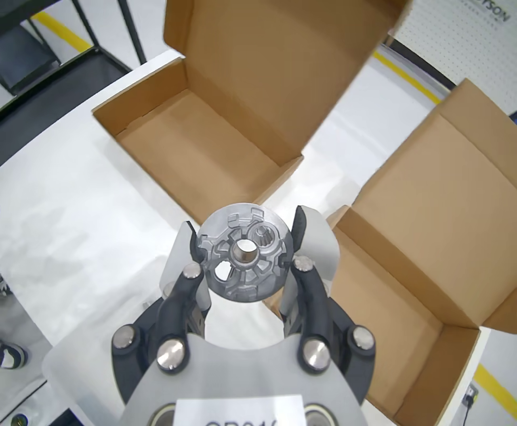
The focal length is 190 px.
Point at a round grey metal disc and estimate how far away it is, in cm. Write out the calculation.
Location: (244, 252)
Opposite edges: (237, 203), (256, 301)
Span in the image = √((256 − 237)² + (301 − 203)²) = 100 px
Actual span ≈ 5.5 cm
Distance = focal length × actual span ÷ span in the image = 190 × 5.5 ÷ 100 = 10.4 cm
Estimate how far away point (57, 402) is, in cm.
25.2
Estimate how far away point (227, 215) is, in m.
0.111
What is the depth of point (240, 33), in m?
0.273
